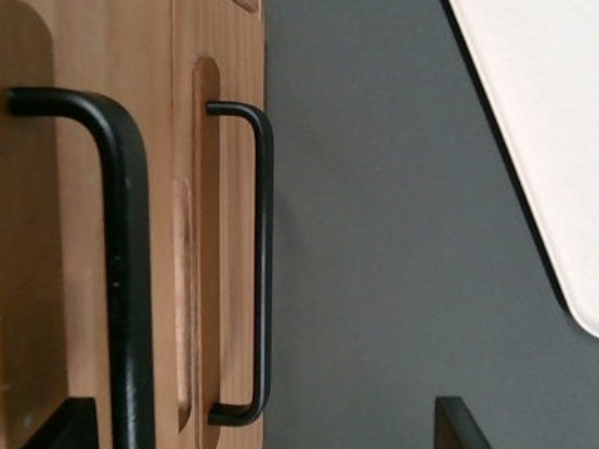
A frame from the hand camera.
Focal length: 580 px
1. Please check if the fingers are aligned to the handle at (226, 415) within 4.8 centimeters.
No.
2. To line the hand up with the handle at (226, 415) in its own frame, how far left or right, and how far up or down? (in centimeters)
2.8 left, 7.4 down
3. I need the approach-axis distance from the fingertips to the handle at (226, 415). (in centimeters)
14.1
